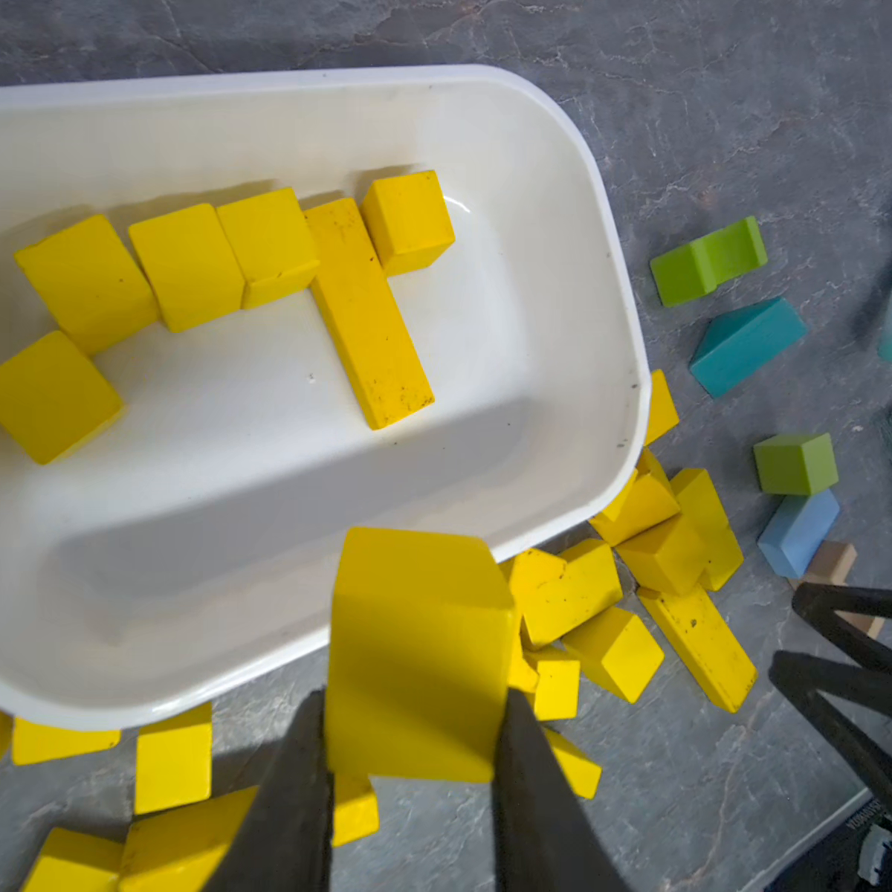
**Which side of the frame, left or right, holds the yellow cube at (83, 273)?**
left

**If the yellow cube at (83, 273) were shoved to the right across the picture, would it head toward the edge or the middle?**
the middle

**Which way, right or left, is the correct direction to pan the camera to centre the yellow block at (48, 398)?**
left

